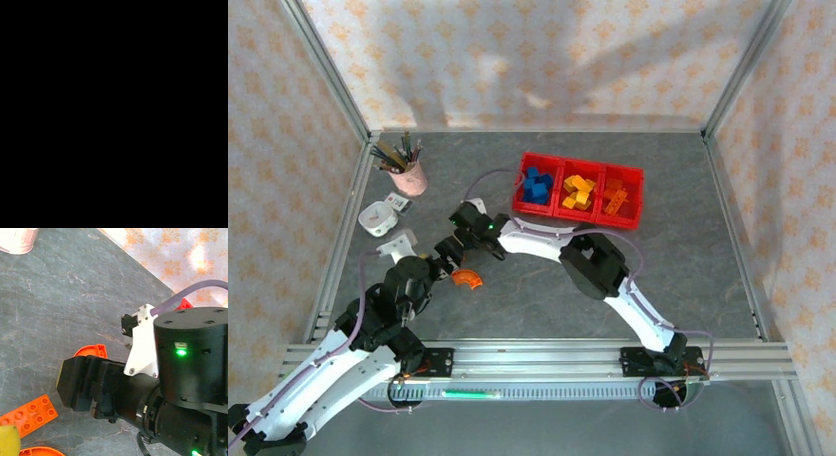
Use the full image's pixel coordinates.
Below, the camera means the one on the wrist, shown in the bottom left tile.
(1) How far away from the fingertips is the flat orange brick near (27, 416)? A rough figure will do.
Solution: 19 centimeters
